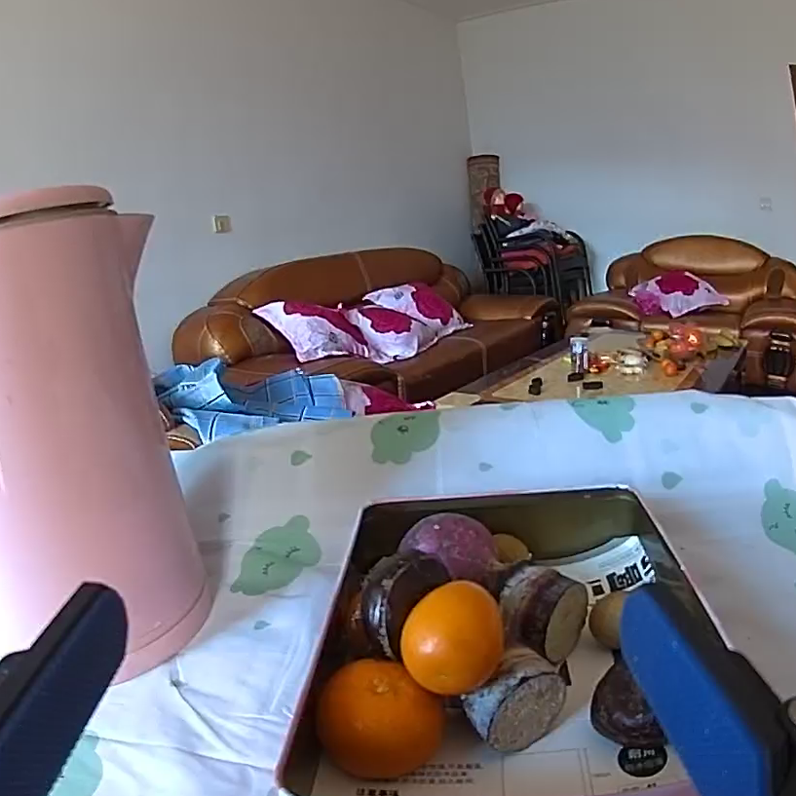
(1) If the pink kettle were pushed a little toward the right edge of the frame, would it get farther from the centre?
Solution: no
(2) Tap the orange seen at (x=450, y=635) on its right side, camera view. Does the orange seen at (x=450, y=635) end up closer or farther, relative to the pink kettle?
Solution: closer
